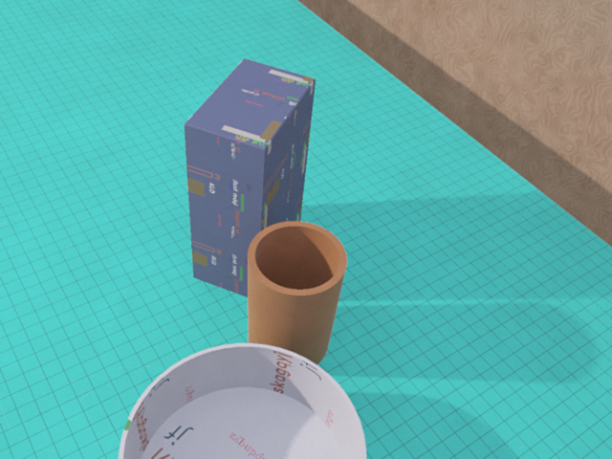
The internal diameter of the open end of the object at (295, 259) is 5.0 centimeters.
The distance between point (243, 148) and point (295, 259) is 8.8 centimeters.
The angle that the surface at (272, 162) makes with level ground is 90°.
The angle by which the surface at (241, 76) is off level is 0°.
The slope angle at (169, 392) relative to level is 89°.
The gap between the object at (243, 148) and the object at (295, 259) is 0.9 centimeters.
